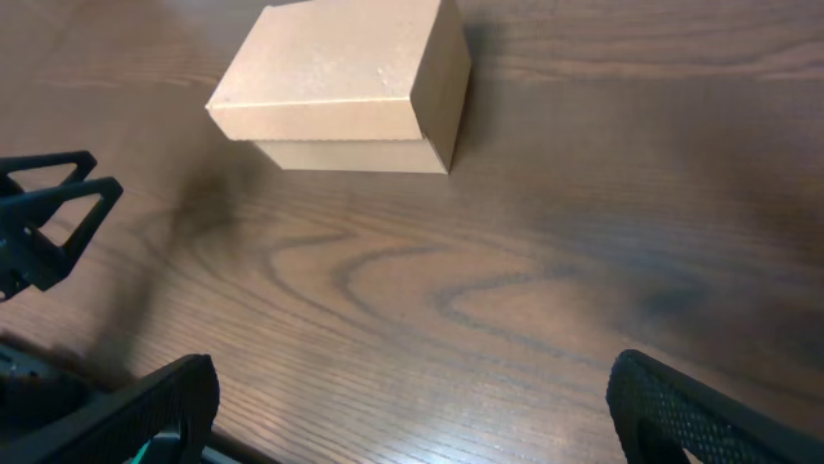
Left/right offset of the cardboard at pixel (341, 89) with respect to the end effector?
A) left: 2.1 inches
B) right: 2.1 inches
A)
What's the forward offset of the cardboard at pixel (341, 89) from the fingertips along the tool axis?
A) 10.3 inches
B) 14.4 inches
A)
